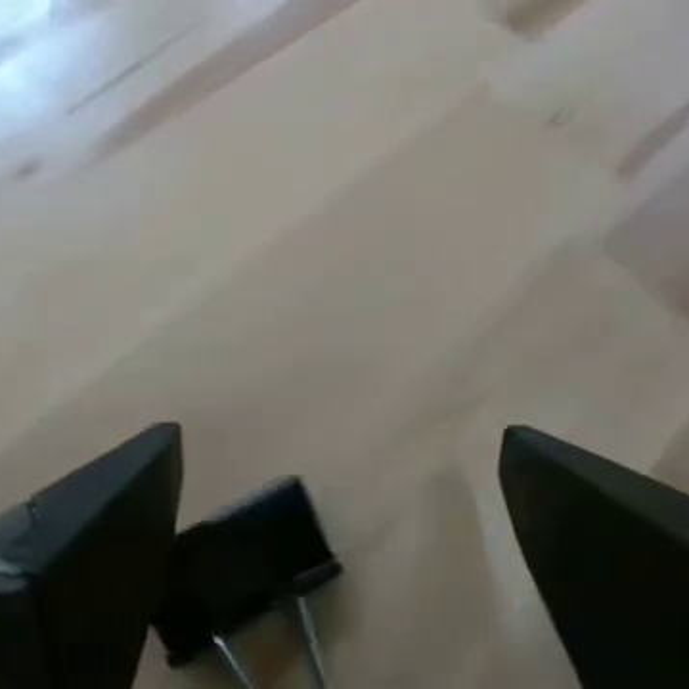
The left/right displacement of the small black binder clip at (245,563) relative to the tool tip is two centimetres left.
